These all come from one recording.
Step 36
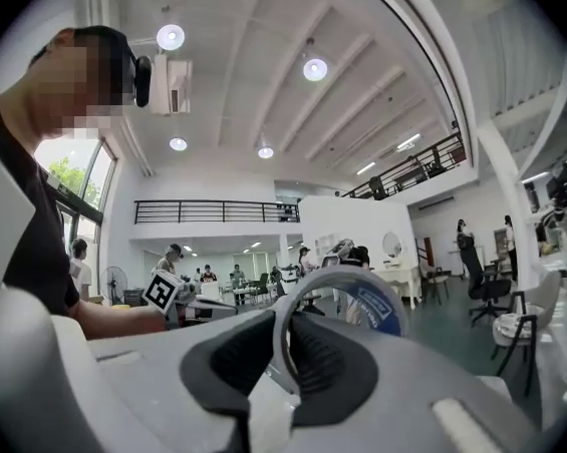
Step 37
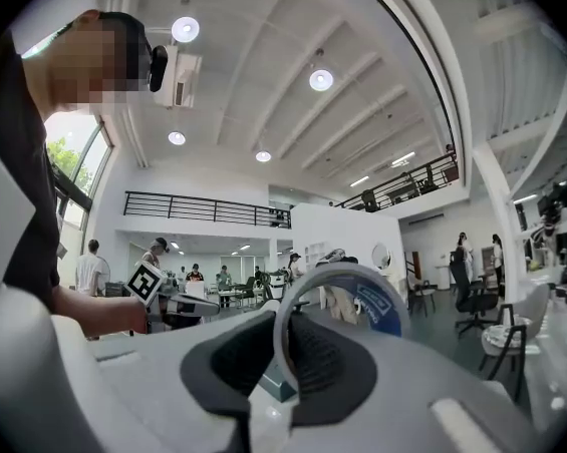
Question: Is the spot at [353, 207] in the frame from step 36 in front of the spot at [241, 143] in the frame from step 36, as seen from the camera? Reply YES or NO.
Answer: YES

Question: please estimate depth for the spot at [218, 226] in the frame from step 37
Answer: 5.09 m

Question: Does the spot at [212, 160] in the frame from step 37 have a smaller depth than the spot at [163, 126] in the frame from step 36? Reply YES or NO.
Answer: NO

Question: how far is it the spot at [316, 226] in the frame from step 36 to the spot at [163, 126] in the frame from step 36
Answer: 6.70 m

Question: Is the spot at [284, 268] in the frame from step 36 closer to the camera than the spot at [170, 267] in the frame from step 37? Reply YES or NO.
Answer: YES

